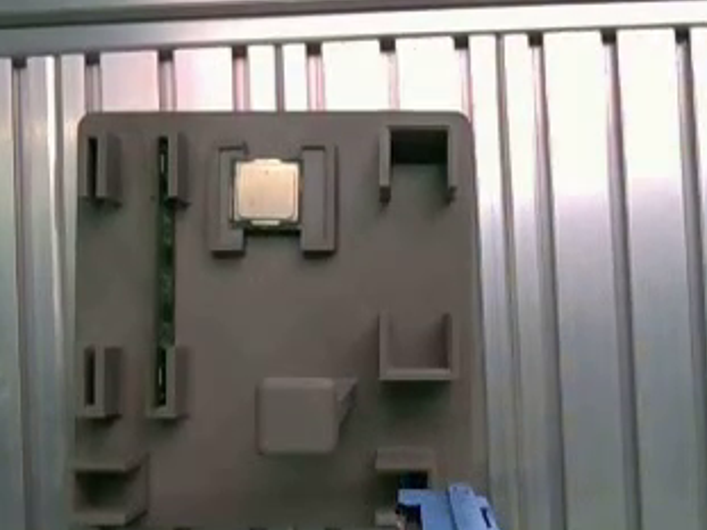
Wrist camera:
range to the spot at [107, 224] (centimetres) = 47.9
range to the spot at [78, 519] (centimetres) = 43.4
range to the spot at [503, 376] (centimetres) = 46.8
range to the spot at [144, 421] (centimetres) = 46.6
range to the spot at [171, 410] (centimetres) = 45.0
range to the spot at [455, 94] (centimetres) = 48.4
